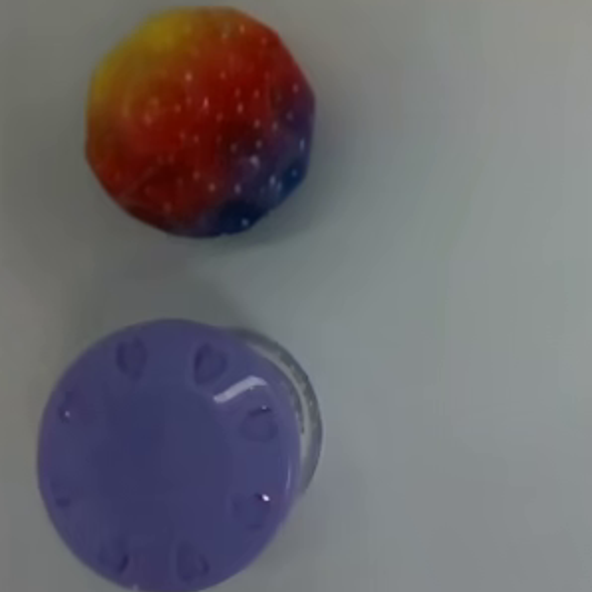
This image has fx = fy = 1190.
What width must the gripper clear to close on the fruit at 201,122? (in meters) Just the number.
0.066
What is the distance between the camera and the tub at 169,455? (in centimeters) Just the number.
34.3
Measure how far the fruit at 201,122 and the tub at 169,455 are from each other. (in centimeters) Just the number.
9.6
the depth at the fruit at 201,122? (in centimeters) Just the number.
33.6
